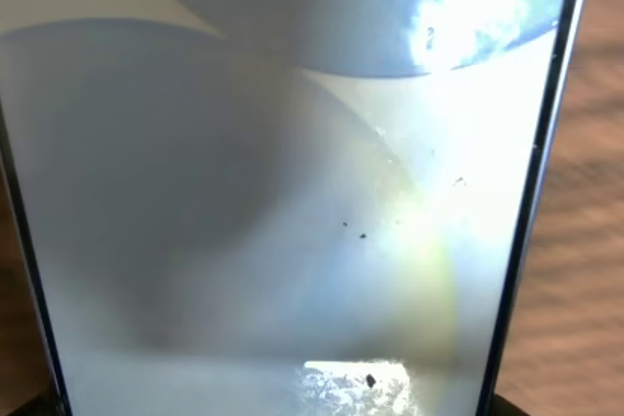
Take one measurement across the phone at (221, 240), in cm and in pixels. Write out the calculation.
True span: about 7.4 cm
Edges: (21, 240), (526, 240)
Apparent span = 526 - 21 = 505 px
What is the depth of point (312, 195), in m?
0.069
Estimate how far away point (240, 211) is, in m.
0.069
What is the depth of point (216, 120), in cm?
6.4
